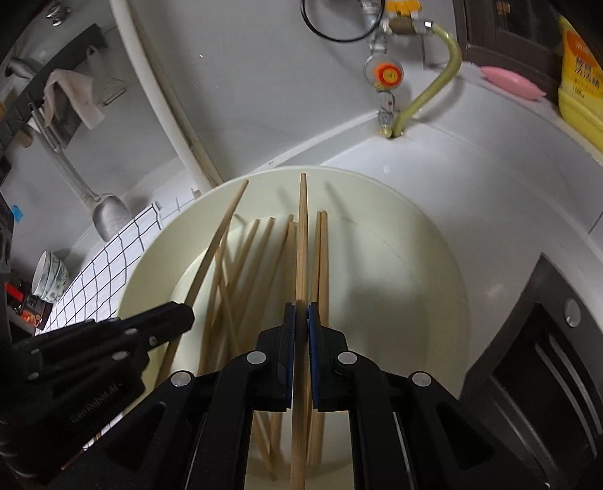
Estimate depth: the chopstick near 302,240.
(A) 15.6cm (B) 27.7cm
(A)
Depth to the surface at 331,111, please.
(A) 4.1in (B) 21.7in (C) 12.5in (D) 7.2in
(C)
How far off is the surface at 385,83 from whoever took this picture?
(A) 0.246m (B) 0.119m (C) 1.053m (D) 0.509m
(A)
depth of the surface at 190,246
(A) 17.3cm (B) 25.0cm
(B)
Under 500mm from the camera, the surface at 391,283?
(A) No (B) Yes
(B)
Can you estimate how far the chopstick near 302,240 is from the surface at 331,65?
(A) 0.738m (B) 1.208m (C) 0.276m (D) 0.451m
(C)
